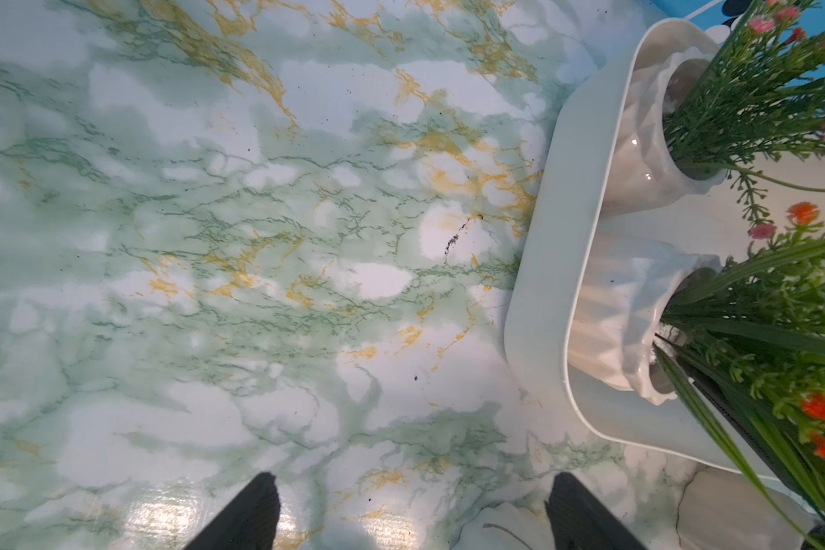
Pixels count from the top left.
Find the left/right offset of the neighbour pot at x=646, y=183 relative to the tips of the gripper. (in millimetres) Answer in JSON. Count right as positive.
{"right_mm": 155}
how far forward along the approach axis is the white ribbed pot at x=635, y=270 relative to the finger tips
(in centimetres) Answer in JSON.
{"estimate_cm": 12.7}
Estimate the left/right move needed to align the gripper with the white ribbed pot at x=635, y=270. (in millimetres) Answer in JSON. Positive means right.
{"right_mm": 134}
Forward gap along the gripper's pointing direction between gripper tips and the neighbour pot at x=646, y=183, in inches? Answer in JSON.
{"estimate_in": 6.7}
